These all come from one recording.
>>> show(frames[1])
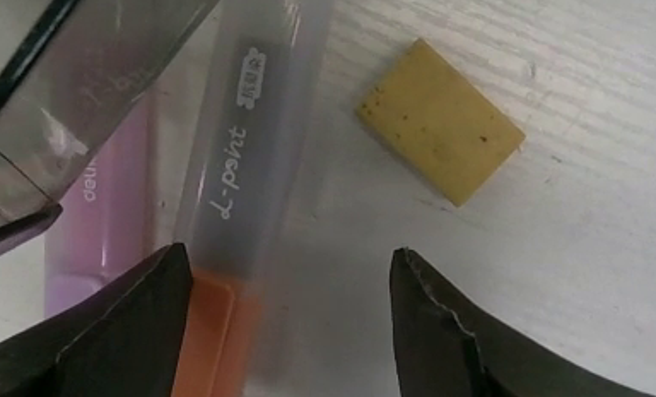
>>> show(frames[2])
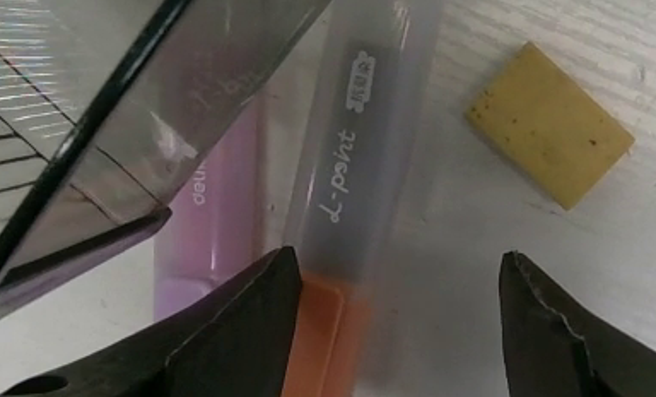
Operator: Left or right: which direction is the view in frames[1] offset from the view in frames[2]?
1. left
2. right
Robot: 2
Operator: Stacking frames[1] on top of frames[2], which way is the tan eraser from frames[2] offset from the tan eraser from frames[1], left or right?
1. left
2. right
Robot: 2
